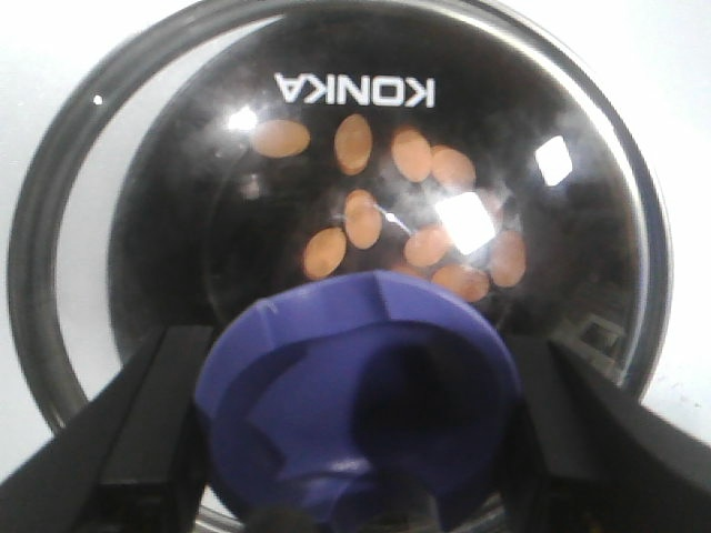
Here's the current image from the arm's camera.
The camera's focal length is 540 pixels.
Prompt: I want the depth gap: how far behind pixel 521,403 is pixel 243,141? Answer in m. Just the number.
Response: 0.139

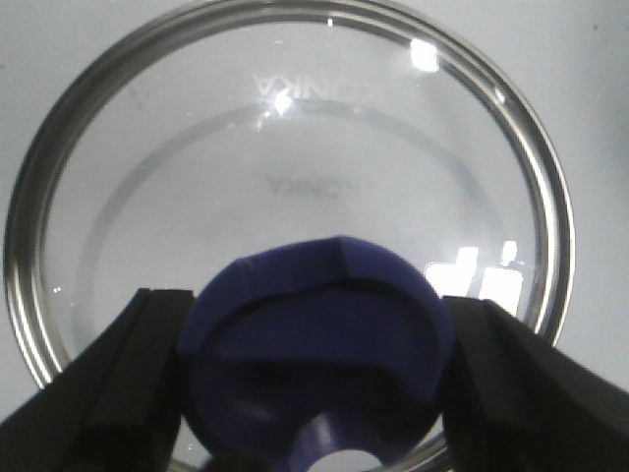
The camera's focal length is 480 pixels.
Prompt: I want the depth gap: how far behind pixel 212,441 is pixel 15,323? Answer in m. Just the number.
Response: 0.047

